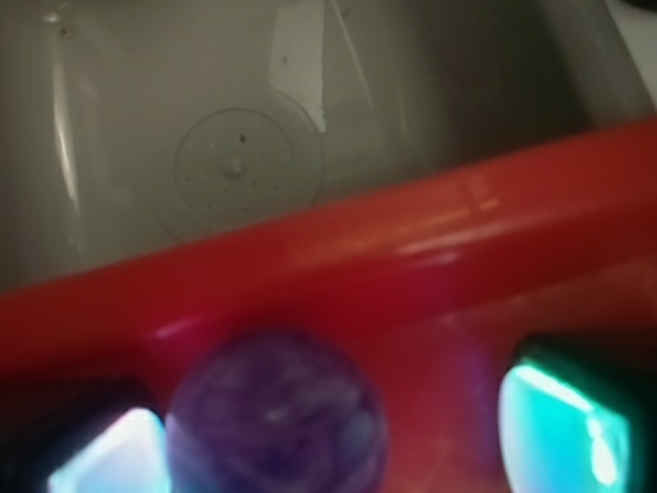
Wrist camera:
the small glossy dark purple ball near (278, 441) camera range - 1.6 inches
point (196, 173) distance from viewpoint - 5.6 inches
